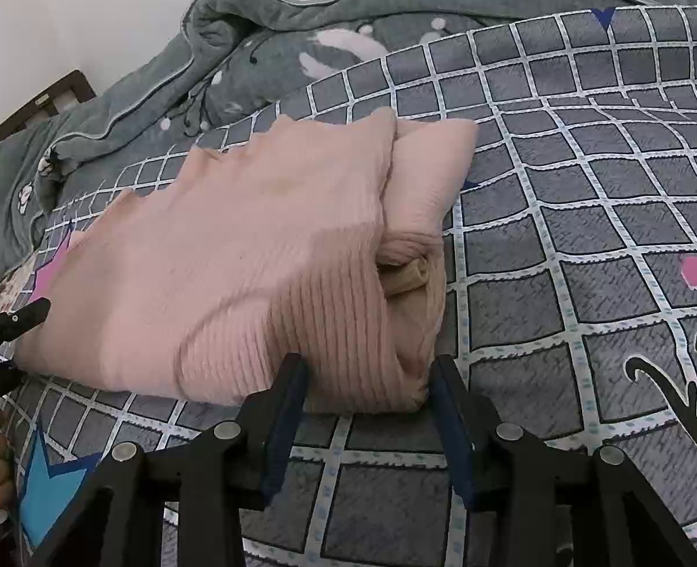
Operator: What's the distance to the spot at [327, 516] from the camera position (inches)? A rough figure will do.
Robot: That's 4 inches.
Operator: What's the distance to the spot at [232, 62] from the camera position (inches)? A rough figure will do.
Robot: That's 14 inches.
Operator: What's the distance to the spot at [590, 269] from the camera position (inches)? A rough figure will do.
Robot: That's 5 inches.
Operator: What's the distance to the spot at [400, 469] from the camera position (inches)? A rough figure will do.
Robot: That's 4 inches.
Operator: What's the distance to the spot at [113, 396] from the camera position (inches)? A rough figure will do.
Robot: That's 7 inches.
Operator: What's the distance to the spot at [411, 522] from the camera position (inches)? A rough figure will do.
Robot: That's 3 inches.
